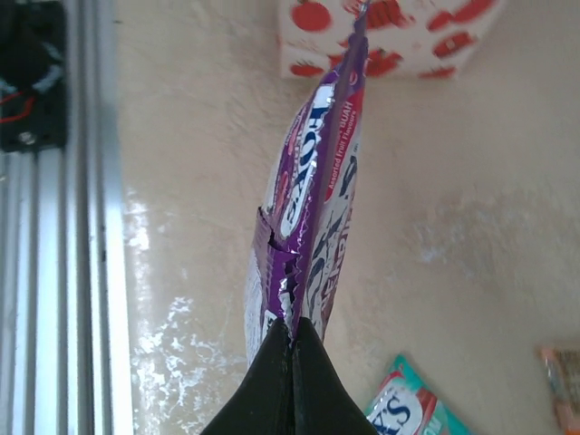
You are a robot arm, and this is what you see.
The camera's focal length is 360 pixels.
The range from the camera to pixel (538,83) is 41.4 centimeters.
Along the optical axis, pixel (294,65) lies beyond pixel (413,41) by 5.2 centimeters.
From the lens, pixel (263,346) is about 7.7 centimeters away.
